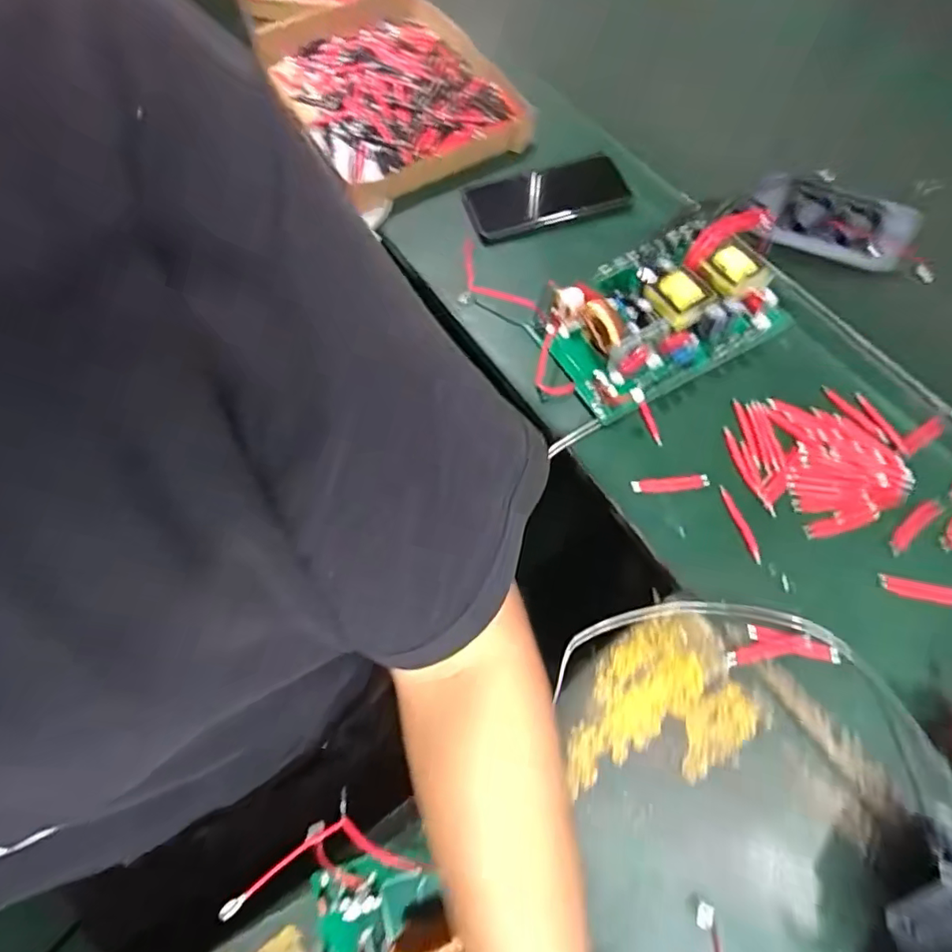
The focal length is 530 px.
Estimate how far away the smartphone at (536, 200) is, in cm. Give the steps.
Edge pixels: (469, 219), (624, 178)
Actual span across the view ≈ 17.0 cm
Apparent span = √((624 - 469)² + (219 - 178)²) = 160 px
Depth = focal length × actual span / apparent span = 530 × 17.0 / 160 = 56.3 cm
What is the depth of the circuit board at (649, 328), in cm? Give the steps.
Edge pixels: (544, 340), (767, 221)
Actual span across the view ≈ 22.7 cm
Apparent span = √((767 - 544)² + (340 - 221)²) = 253 px
Depth = focal length × actual span / apparent span = 530 × 22.7 / 253 = 47.6 cm
